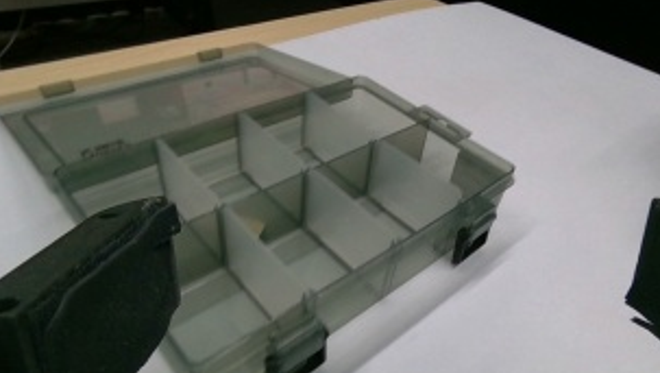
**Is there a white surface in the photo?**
Yes, there is.

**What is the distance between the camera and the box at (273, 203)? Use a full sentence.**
The distance between the lens and the box at (273, 203) is 9.3 inches.

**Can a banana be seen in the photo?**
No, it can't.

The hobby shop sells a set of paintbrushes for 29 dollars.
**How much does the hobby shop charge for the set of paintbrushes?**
The set of paintbrushes costs 29 dollars.

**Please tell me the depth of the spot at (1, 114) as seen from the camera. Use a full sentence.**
In camera coordinates, the spot at (1, 114) has a depth of 12.4 inches.

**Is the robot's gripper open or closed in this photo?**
The gripper is open.

